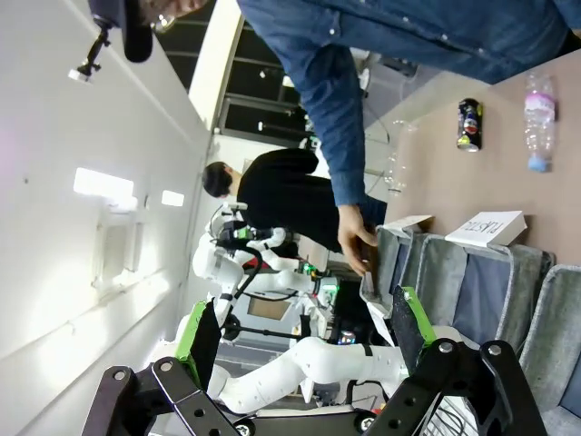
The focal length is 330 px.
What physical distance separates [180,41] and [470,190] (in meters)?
5.585

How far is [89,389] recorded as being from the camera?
224.9cm

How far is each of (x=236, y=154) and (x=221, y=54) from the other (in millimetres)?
1724

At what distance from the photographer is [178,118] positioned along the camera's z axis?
373.5cm

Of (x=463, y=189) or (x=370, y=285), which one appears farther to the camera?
(x=370, y=285)

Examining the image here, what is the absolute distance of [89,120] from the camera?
1949 millimetres

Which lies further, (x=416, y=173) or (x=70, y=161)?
(x=70, y=161)

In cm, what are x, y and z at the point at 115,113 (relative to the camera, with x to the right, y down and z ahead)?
(-139.4, -88.4, 229.8)

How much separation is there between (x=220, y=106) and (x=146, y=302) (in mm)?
3389

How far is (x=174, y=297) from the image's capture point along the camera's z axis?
4704 mm

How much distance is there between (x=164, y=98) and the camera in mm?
3188

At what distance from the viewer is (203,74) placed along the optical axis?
193.40 inches

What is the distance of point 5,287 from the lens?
1301 mm

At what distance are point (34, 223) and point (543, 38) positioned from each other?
2320 mm

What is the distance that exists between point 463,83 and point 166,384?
2760 millimetres

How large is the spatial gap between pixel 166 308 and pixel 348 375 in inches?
159.97

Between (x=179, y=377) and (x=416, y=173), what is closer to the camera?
(x=179, y=377)

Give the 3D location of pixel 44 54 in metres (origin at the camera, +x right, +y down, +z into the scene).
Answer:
(-1.342, -0.933, 1.276)

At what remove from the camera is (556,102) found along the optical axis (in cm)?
39.8

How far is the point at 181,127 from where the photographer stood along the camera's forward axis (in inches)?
153.94

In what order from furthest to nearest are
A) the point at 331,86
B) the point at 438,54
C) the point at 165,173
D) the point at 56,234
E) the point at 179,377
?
the point at 165,173 > the point at 56,234 > the point at 331,86 > the point at 438,54 > the point at 179,377

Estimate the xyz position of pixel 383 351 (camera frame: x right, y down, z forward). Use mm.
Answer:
(282, 382, 926)

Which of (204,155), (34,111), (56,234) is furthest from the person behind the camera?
(204,155)
